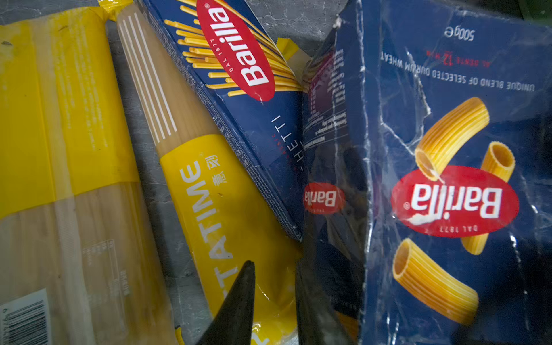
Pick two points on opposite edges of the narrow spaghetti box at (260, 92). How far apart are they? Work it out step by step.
Actual size ≈ 6.9 cm
Endpoints: (215, 122), (292, 72)
Size in the image = √((292 − 215)² + (122 − 72)²) = 92 px
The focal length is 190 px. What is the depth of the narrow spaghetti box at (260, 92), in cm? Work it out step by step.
Depth = focal length × actual size ÷ size in the image = 190 × 6.9 ÷ 92 = 14.2 cm
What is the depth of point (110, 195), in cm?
13.1
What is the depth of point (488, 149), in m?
0.10
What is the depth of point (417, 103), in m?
0.10
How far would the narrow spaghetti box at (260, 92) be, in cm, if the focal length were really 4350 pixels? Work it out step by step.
Depth = focal length × actual size ÷ size in the image = 4350 × 6.9 ÷ 92 = 326.2 cm
